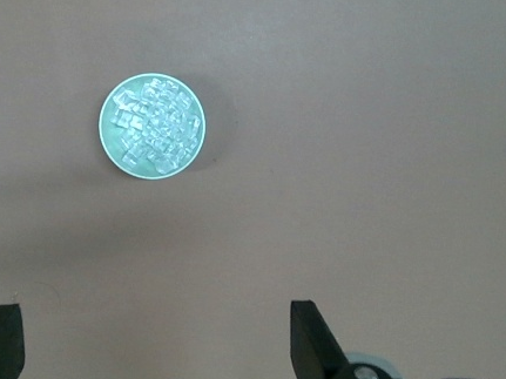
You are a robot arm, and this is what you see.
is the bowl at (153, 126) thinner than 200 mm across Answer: yes
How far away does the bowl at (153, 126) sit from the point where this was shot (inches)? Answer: 23.4 in
